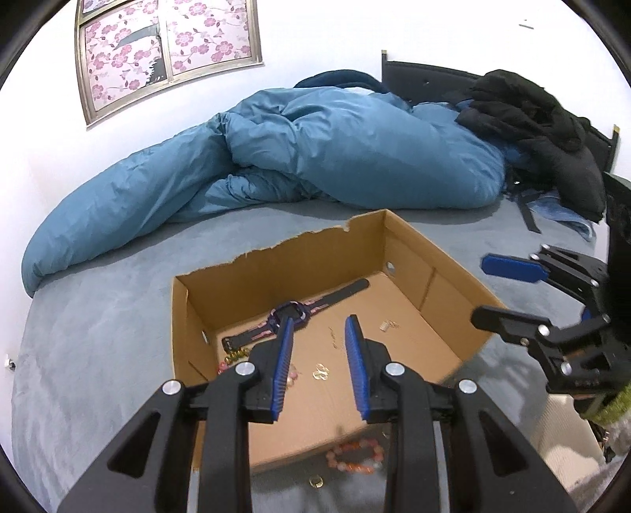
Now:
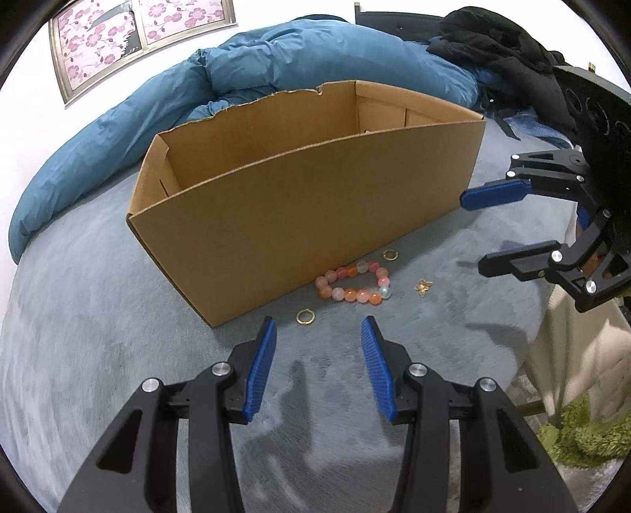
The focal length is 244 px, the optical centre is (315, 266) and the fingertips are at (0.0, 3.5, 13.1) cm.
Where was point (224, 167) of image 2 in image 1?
[246, 308]
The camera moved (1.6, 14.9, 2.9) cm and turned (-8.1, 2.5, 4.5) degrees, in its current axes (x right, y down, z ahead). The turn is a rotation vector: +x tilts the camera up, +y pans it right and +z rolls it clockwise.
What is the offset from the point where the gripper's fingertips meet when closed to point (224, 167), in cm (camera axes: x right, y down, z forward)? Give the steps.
Same point in image 1: (246, 308)
Lens distortion: too large to triangulate
Estimated depth ~ 28.8 cm
Right of the camera ~ -12.2 cm
Down from the camera ~ -13.2 cm
Offset = (right, down, depth) - fingertips = (-12.2, -13.2, 28.8) - (0.0, 3.5, 13.1) = (-12.2, -16.7, 15.7) cm
Is that point where the fingertips would close? no
